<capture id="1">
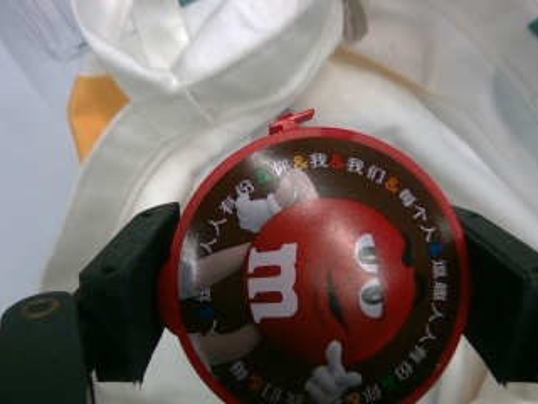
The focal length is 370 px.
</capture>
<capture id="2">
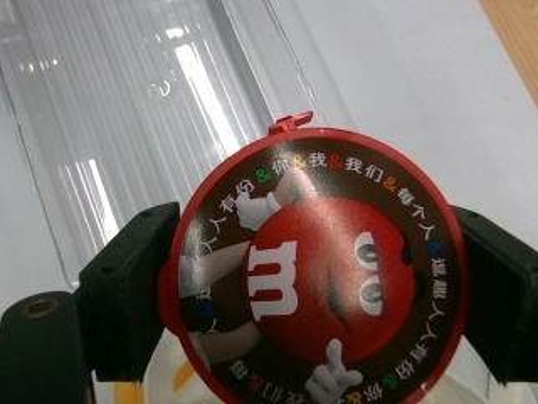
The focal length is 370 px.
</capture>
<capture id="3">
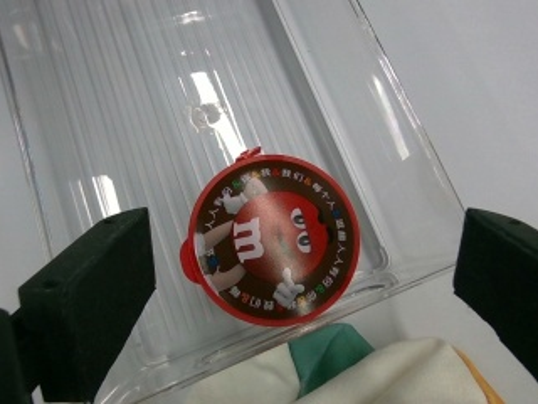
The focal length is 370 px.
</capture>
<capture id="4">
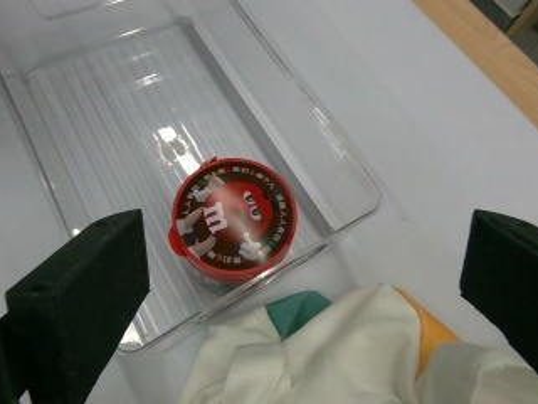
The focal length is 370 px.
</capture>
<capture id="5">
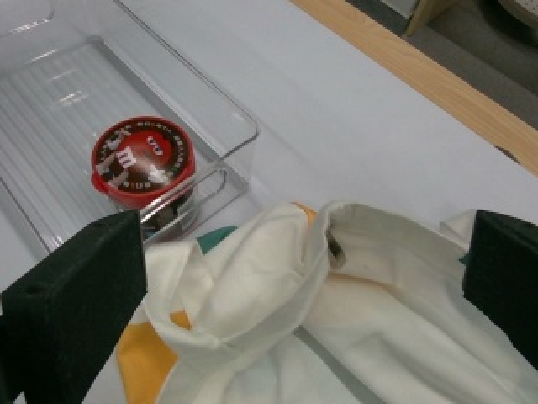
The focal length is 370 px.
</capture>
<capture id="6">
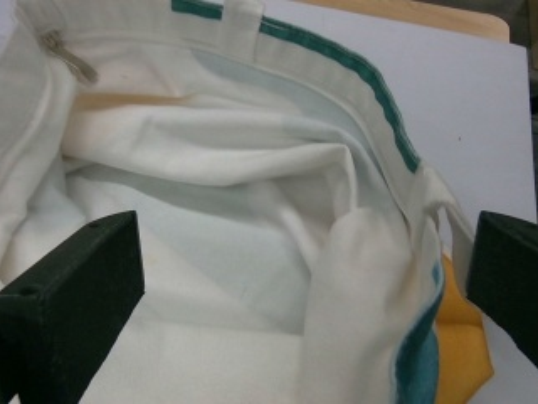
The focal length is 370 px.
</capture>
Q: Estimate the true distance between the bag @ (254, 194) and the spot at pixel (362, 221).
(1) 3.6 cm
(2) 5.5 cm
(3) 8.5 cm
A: (3)
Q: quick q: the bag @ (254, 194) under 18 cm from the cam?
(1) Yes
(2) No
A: (2)
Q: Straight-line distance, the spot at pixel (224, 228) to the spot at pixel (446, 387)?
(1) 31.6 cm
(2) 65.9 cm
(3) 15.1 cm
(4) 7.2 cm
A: (3)
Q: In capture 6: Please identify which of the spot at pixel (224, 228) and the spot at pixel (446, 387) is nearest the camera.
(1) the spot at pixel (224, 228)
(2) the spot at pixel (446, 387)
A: (2)
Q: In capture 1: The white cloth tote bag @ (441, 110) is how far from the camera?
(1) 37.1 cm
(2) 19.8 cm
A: (2)
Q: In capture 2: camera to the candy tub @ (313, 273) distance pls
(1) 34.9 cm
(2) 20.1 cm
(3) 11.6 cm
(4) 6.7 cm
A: (4)
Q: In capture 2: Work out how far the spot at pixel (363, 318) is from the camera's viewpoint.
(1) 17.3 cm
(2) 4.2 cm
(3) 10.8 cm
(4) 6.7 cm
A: (4)
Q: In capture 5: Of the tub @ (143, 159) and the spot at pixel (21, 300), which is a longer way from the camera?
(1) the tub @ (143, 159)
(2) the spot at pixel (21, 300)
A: (1)
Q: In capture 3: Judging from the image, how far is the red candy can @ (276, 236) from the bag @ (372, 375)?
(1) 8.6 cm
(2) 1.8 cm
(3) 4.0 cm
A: (1)
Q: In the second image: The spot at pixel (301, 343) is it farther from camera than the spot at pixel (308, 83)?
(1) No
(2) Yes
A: (1)
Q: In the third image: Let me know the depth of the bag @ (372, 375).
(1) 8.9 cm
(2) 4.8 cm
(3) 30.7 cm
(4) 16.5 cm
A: (4)
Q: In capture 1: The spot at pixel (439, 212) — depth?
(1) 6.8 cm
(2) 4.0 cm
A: (1)
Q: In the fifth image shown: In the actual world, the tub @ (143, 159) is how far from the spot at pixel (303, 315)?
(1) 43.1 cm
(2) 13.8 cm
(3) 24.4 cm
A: (2)
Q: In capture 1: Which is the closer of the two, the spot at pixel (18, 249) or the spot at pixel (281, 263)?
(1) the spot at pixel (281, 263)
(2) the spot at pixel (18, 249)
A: (1)
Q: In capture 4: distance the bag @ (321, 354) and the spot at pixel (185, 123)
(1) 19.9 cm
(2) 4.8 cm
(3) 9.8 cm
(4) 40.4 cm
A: (1)
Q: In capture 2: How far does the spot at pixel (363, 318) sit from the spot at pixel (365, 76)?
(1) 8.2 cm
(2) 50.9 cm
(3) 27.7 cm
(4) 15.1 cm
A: (3)
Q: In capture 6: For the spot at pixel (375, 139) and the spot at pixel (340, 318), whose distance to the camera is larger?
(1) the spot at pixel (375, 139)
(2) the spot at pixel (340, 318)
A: (1)
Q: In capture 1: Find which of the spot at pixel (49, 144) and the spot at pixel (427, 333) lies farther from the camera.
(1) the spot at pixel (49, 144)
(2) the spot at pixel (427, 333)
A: (1)
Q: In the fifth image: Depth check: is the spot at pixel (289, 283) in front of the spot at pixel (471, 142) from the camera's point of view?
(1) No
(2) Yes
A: (2)
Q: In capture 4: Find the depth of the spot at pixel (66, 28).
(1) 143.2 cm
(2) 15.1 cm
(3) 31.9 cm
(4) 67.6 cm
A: (3)
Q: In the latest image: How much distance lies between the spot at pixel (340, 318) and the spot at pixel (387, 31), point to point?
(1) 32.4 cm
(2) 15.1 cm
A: (1)
